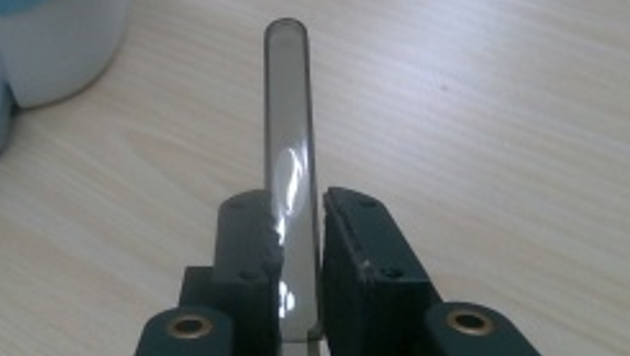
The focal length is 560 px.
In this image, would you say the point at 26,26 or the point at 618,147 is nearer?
the point at 26,26

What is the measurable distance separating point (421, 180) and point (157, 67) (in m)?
0.14

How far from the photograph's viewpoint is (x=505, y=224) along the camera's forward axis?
25.4cm

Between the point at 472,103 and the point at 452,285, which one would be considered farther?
the point at 472,103

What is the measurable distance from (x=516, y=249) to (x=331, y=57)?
0.14 m

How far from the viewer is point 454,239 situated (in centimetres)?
24.4

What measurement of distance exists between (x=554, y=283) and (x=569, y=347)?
2.8cm

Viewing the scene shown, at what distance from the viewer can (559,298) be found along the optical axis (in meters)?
0.23

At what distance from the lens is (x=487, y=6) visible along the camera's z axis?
371 millimetres

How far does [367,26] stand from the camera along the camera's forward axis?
337mm

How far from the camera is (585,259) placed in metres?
0.25

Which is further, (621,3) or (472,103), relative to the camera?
(621,3)

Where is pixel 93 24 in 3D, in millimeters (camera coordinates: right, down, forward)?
(-103, -72, 250)

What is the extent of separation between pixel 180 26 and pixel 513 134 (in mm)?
187

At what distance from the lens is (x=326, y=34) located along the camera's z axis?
1.071 feet

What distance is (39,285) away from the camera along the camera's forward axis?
0.645ft

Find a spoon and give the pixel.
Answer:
(290, 162)

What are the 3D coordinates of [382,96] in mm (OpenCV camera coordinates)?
(34, -43, 299)
